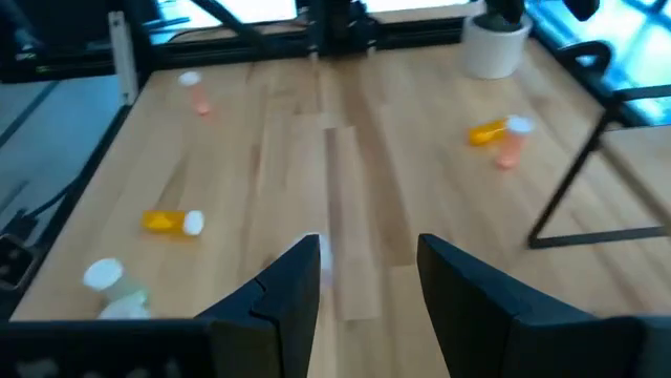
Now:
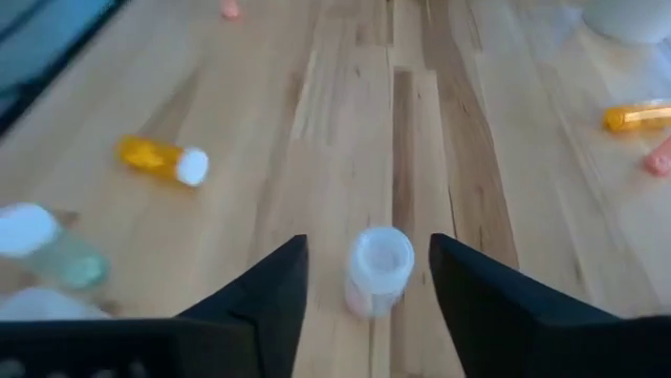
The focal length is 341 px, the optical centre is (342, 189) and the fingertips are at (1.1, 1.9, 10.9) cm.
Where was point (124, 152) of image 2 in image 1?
[145, 222]
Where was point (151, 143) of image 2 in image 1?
[162, 212]
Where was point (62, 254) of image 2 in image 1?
[126, 285]
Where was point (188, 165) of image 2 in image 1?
[190, 222]
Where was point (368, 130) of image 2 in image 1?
[309, 176]
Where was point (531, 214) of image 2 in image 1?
[421, 210]
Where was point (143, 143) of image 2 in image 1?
[157, 213]
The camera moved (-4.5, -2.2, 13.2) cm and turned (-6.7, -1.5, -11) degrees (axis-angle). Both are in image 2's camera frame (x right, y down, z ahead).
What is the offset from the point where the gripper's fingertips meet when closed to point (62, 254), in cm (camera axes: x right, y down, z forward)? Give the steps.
In image 1: (126, 285)
Lens distortion: small
Corrected for the turn = (126, 285) rotated by (6.7, 1.5, 11) degrees = (132, 202)
Parallax in x = 132 - 62 = 70 px
Pixels from centre = 132 - 342 = -210 px
Depth = (focal length * move right - pixels from centre * move ahead) / parallax = (341 * (-4.5) - (-210) * 13.2) / 70 = (-1534.5 - (-2772)) / 70 = 1237.5 / 70 = 17.7 cm
Right of the camera ~ -14.8 cm
Down from the camera ~ 3.4 cm
From the fingertips = (right, down, depth) - fingertips = (-14.8, 3.4, 17.7) - (1.1, 1.9, 10.9) = (-15.9, 1.5, 6.8) cm
Between the fingers? no
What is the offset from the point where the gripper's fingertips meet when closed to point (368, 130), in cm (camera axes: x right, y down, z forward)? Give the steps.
In image 1: (309, 176)
Lens distortion: small
Corrected for the turn = (309, 176) rotated by (6.7, 1.5, 11) degrees = (325, 131)
Parallax in x = 325 - 368 = -43 px
Pixels from centre = 325 - 342 = -17 px
Depth = (focal length * move right - pixels from centre * move ahead) / parallax = (341 * (-4.5) - (-17) * 13.2) / (-43) = (-1534.5 - (-224.4)) / (-43) = -1310.1 / (-43) = 30.5 cm
Right of the camera = (x - centre x) * depth / focal length = (368 - 342) * 30.5 / 341 = 2.3 cm
Down from the camera = (y - centre y) * depth / focal length = (130 - 189) * 30.5 / 341 = -5.3 cm
From the fingertips = (right, down, depth) - fingertips = (2.3, -5.3, 30.5) - (1.1, 1.9, 10.9) = (1.2, -7.2, 19.6) cm
Between the fingers? no
